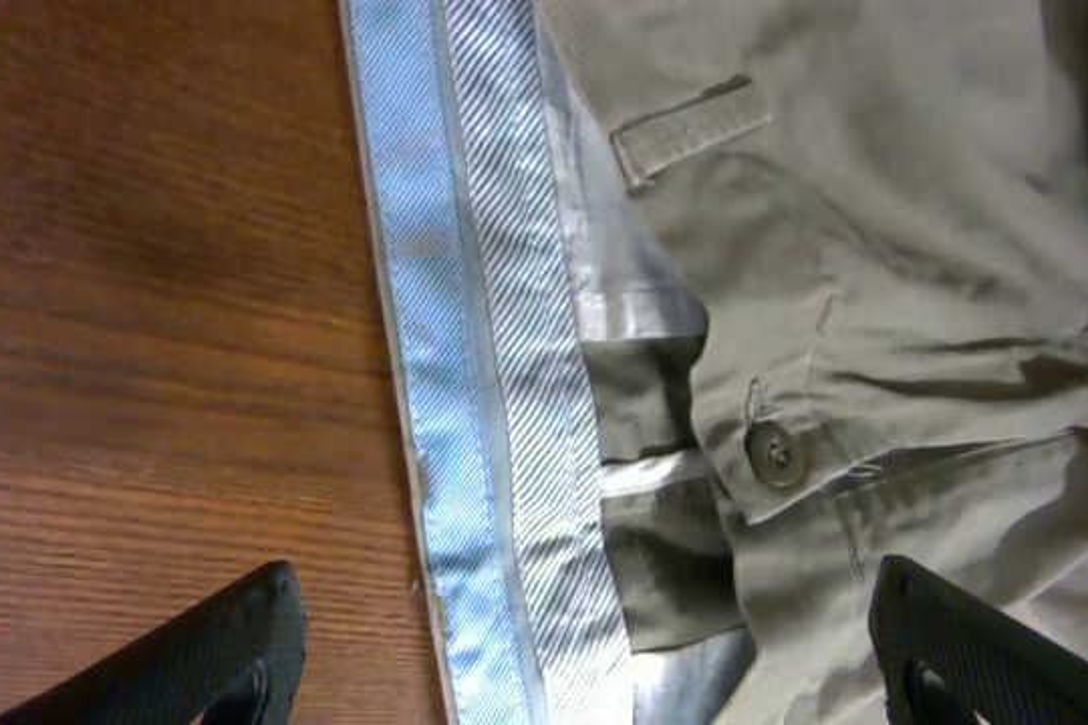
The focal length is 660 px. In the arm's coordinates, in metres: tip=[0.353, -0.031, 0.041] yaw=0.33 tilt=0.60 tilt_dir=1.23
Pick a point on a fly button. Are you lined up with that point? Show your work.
Fly button: at (772, 454)
Going straight down, the gripper lands at: (496, 517)
Error right in the image ≈ 0.067 m
Error up in the image ≈ 0.012 m
Image right, in the arm's axes = (cos(yaw), sin(yaw)) = (cos(0.33), sin(0.33)) = (0.946, 0.324)
Image up, in the arm's axes = (-sin(yaw), cos(yaw)) = (-0.324, 0.946)
Move = error right * image right + error up * image up = 0.067 * (0.946, 0.324) + 0.012 * (-0.324, 0.946) = (0.059, 0.033) m
Goal = tip + move = (0.353, -0.031) + (0.059, 0.033) = (0.412, 0.002) m
Distance to move = sqrt(0.059^2 + 0.033^2) = 0.068 m
Lined up (within 0.02 m)? 0.068 >= 0.02, so no
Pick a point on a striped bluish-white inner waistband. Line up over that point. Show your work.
Striped bluish-white inner waistband: at (458, 403)
Going straight down, the gripper lands at: (496, 517)
Error right in the image ≈ -0.008 m
Error up in the image ≈ 0.025 m
Image right, in the arm's axes = (cos(yaw), sin(yaw)) = (cos(0.33), sin(0.33)) = (0.946, 0.324)
Image up, in the arm's axes = (-sin(yaw), cos(yaw)) = (-0.324, 0.946)
Move = error right * image right + error up * image up = -0.008 * (0.946, 0.324) + 0.025 * (-0.324, 0.946) = (-0.016, 0.021) m
Goal = tip + move = (0.353, -0.031) + (-0.016, 0.021) = (0.337, -0.010) m
Distance to move = sqrt((-0.016)^2 + 0.021^2) = 0.026 m
Lined up before the move (within 0.02 m)? 0.026 >= 0.02, so no
